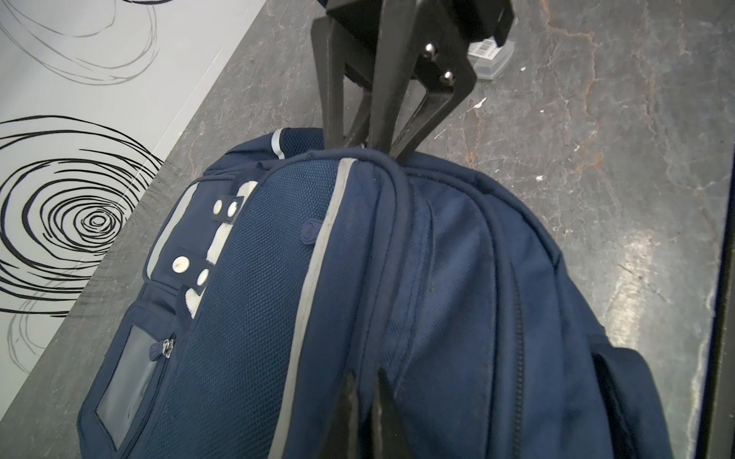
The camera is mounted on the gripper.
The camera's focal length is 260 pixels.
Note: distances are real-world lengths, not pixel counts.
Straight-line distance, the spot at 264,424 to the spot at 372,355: 2.2 inches.
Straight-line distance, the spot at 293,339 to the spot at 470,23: 6.6 inches.
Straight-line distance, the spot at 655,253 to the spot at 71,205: 29.7 inches.
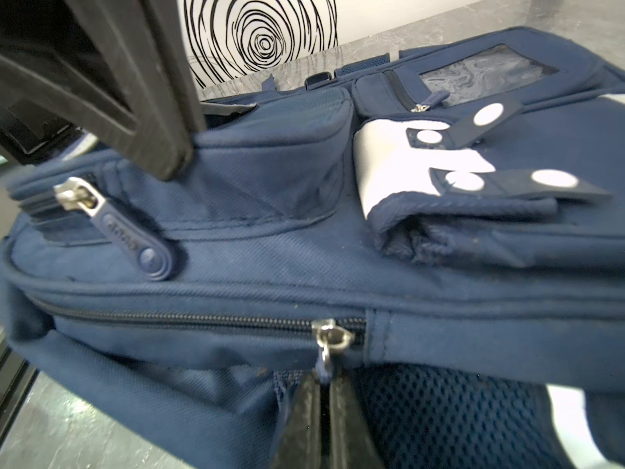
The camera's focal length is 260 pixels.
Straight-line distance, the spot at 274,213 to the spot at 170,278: 1.6 inches.
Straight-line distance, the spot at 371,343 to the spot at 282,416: 1.8 inches.
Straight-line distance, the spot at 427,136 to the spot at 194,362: 6.0 inches.
